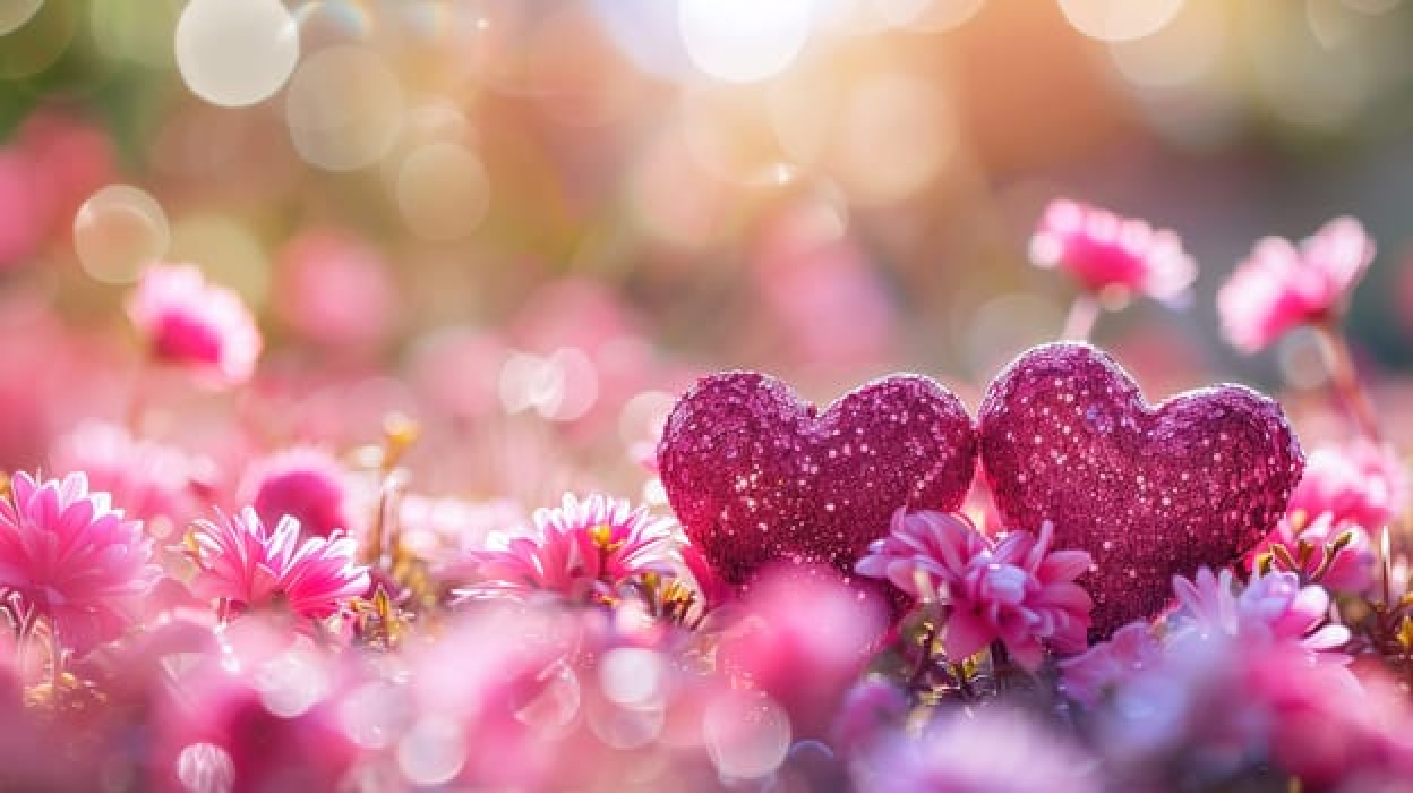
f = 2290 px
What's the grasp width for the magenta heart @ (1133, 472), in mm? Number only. 50
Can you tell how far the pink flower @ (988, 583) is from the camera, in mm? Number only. 332
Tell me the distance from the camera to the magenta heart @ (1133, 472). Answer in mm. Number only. 362
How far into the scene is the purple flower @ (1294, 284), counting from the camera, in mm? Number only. 479
